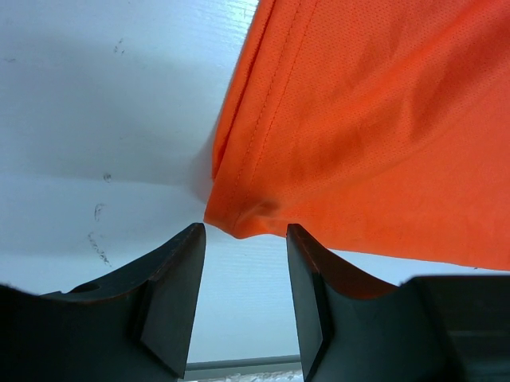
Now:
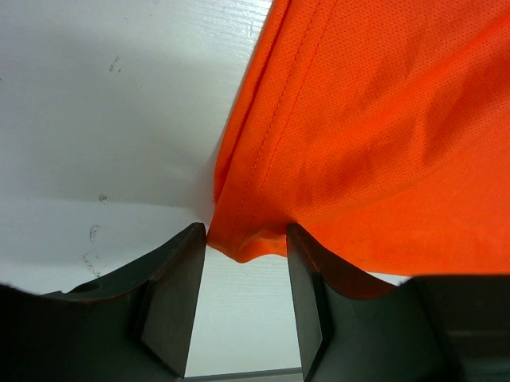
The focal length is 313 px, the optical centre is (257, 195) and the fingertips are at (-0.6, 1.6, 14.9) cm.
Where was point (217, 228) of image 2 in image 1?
[214, 205]
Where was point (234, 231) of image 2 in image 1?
[231, 207]
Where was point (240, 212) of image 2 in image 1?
[236, 189]
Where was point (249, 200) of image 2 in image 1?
[244, 177]
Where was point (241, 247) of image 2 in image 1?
[238, 222]
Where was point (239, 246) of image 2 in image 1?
[236, 221]
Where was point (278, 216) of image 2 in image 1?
[273, 193]
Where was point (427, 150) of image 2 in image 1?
[414, 128]
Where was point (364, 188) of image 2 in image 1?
[355, 164]
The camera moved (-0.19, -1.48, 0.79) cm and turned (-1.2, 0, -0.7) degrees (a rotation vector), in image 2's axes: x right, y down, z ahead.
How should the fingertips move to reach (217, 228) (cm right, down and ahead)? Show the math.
In image 1: (214, 205)
Lens distortion: small
Without the rotation = (214, 205) rotated by (1.2, 0, 0.7) degrees = (214, 198)
Shift in y = 198 - 228 = -30 px
Pixels from centre = 198 - 195 = 3 px
Depth = (focal length * move down - pixels from centre * move ahead) / shift = (313 * (-1.48) - 3 * 0.79) / (-30) = (-463.24 - 2.37) / (-30) = -465.61 / (-30) = 15.5 cm
Right of the camera = (x - centre x) * depth / focal length = (217 - 257) * 15.5 / 313 = -2.0 cm
Down from the camera = (y - centre y) * depth / focal length = (228 - 195) * 15.5 / 313 = 1.6 cm
Offset = (right, down, depth) - fingertips = (-2.0, 1.6, 15.5) - (-0.6, 1.6, 14.9) = (-1.4, 0.0, 0.6) cm
Would closing now pinch that exact spot? yes
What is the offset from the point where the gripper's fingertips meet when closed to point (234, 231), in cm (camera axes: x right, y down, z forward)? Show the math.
In image 1: (231, 207)
Lens distortion: small
Without the rotation = (231, 207) rotated by (1.2, 0, 0.7) degrees = (231, 200)
Shift in y = 200 - 231 = -31 px
Pixels from centre = 200 - 195 = 5 px
Depth = (focal length * move down - pixels from centre * move ahead) / shift = (313 * (-1.48) - 5 * 0.79) / (-31) = (-463.24 - 3.95) / (-31) = -467.19 / (-31) = 15.1 cm
Right of the camera = (x - centre x) * depth / focal length = (234 - 257) * 15.1 / 313 = -1.1 cm
Down from the camera = (y - centre y) * depth / focal length = (231 - 195) * 15.1 / 313 = 1.7 cm
Offset = (right, down, depth) - fingertips = (-1.1, 1.7, 15.1) - (-0.6, 1.6, 14.9) = (-0.5, 0.1, 0.2) cm
Would closing now pinch that exact spot? yes
